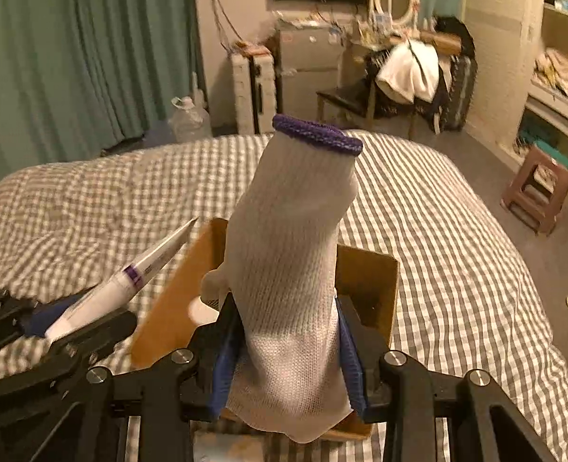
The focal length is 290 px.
Can you see whether the spot at pixel (135, 116) or the white glove at (289, 287) is farther from the camera? Answer in a sentence.

For the spot at pixel (135, 116) versus the white glove at (289, 287), the deeper object is the spot at pixel (135, 116).

Can you see whether the spot at pixel (264, 141) or the spot at pixel (528, 288) is farther from the camera? Answer in a sentence.

For the spot at pixel (264, 141) versus the spot at pixel (528, 288), the deeper object is the spot at pixel (264, 141).

Can you see whether the spot at pixel (171, 100) or the spot at pixel (523, 254) is farther from the camera? Answer in a sentence.

For the spot at pixel (171, 100) versus the spot at pixel (523, 254), the deeper object is the spot at pixel (171, 100).

